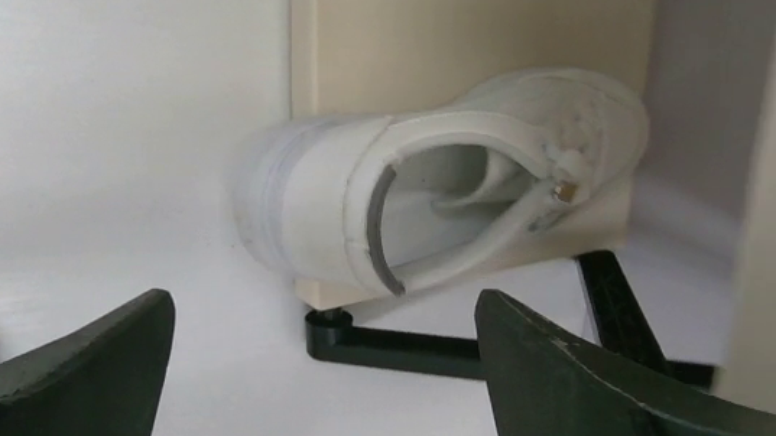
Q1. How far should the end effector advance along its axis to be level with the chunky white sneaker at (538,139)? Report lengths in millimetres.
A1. approx. 85 mm

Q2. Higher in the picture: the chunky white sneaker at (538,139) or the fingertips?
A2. the chunky white sneaker at (538,139)

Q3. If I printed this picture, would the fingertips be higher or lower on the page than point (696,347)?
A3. higher

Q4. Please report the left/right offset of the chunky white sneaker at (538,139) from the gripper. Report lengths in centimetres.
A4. right: 8.1 cm

